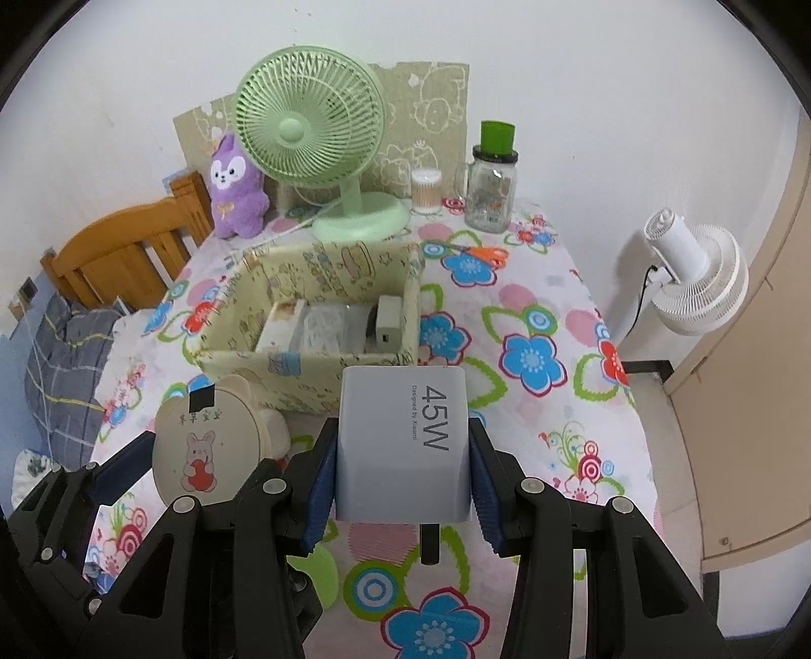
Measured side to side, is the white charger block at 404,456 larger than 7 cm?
No
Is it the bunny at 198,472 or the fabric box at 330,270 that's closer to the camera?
The bunny
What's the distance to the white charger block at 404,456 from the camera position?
98 mm
